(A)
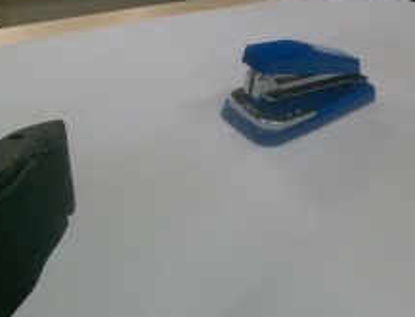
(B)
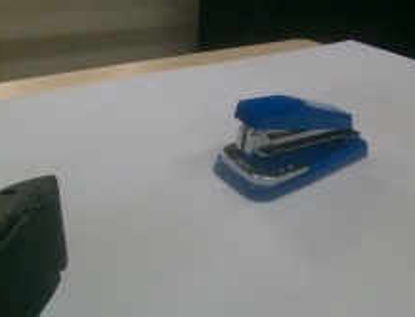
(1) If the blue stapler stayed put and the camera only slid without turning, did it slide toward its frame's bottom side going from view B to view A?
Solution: yes
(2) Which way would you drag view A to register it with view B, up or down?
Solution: down
